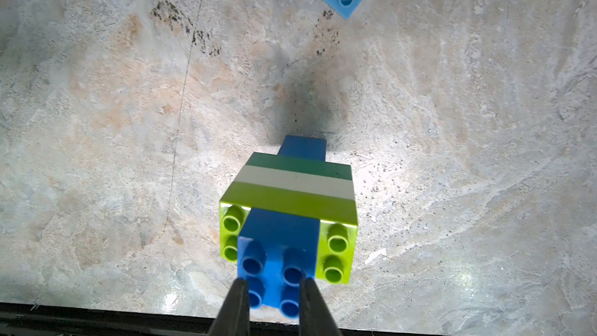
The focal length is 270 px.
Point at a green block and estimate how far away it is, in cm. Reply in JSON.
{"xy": [338, 236], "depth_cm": 11.3}
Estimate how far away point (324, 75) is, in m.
0.192
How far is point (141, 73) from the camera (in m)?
0.215
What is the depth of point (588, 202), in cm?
19.0
